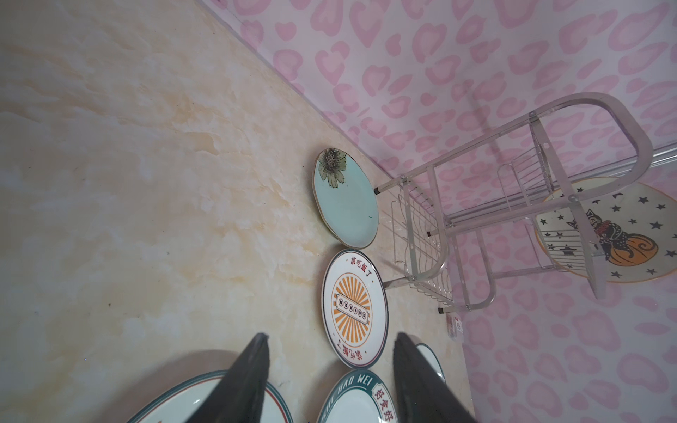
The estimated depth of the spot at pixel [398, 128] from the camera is 23.8 inches.
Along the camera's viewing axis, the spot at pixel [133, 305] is 8.3 inches out.
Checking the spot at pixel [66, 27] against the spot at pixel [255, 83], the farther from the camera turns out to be the spot at pixel [255, 83].
